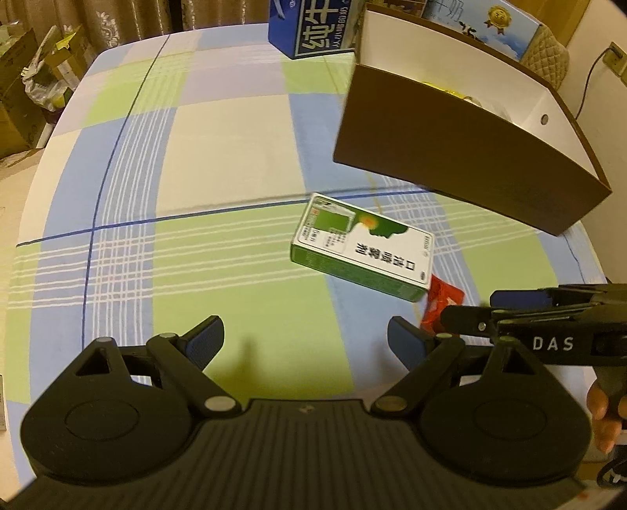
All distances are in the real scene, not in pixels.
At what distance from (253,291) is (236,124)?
0.201m

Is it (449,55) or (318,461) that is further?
(449,55)

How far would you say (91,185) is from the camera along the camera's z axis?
0.256 meters

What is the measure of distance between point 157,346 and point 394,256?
18.6 centimetres

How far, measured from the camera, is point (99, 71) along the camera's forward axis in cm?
35.7

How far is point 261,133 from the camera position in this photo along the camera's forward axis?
30.9 centimetres

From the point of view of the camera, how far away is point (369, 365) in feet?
0.694

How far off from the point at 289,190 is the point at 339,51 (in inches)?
12.80

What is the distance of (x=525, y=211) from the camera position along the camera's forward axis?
0.282m

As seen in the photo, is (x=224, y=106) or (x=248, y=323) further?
(x=224, y=106)

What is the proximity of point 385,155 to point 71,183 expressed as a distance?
35.5 cm

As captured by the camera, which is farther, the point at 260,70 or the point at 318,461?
the point at 260,70

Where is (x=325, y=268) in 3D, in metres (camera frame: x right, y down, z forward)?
(0.015, 0.016, 0.237)

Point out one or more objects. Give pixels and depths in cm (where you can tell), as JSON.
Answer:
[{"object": "brown box", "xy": [463, 165], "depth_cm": 25.6}, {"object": "small red packet", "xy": [440, 302]}]

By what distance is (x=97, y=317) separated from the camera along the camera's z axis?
7.90 inches

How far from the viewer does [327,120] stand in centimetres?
33.2

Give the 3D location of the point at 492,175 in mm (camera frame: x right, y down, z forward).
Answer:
(194, -77, 253)

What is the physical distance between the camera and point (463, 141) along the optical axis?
22.9 centimetres
